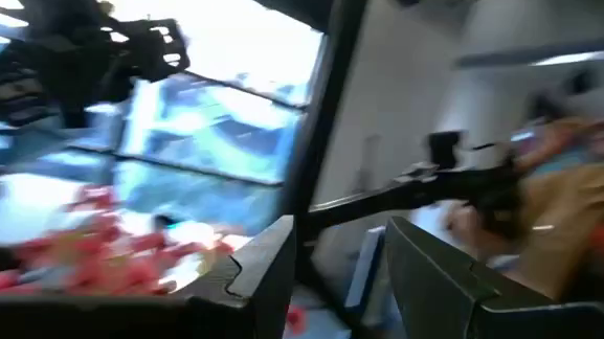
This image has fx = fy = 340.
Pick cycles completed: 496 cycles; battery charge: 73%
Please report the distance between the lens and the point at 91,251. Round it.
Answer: About 0.3 m from the camera.
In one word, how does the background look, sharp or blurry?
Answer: Blurry
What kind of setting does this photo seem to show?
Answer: Indoors, beside large bright windows
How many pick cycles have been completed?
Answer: 496 cycles
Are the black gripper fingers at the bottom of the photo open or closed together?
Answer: The gripper fingers are open, with a gap between them.
